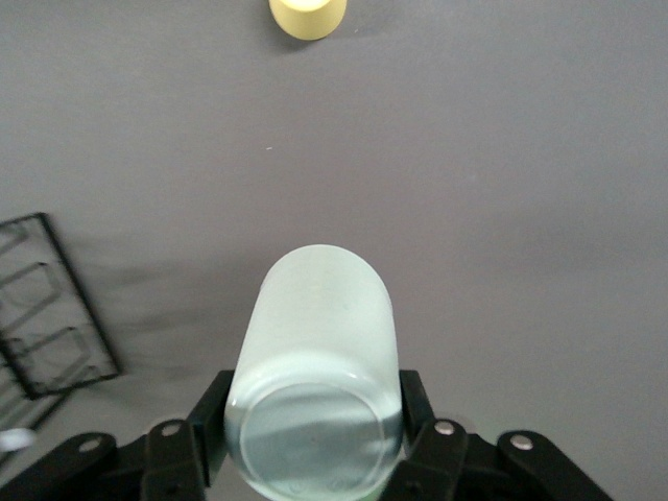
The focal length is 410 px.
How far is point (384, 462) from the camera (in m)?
0.127
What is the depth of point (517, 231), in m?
0.484
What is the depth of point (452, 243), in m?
0.487
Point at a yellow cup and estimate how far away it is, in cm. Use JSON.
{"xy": [307, 16], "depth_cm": 34.0}
